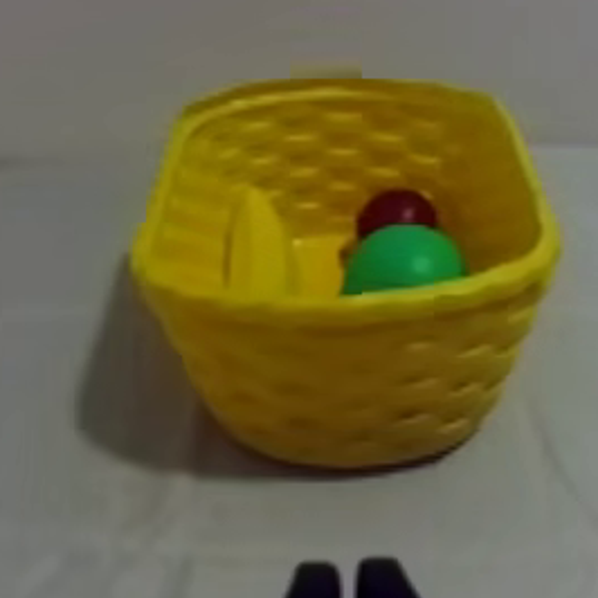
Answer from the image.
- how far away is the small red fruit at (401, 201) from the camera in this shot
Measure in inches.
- 20.0 inches
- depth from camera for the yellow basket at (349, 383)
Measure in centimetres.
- 35.5 centimetres
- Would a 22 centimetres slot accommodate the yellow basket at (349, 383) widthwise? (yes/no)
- yes
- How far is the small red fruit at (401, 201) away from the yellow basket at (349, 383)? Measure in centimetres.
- 19.0 centimetres
